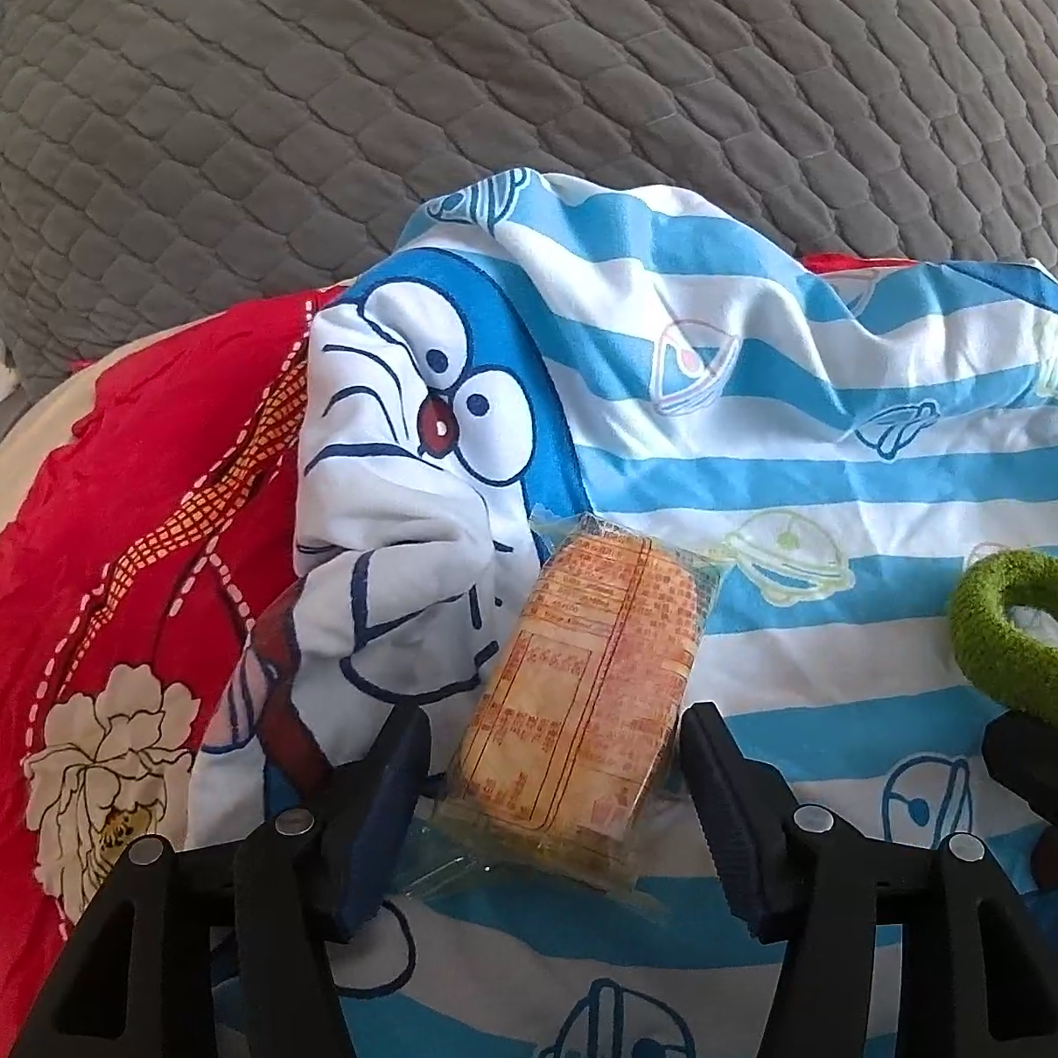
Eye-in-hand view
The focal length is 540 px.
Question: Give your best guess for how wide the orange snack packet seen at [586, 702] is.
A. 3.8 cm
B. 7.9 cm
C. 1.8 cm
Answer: A. 3.8 cm

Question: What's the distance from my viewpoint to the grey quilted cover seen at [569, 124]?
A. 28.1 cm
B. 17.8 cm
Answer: A. 28.1 cm

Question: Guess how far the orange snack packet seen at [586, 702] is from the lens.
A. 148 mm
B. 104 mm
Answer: B. 104 mm

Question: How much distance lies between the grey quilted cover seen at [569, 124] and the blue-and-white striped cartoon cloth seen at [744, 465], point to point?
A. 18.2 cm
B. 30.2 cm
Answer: B. 30.2 cm

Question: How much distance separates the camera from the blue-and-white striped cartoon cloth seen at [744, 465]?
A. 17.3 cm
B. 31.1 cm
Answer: A. 17.3 cm

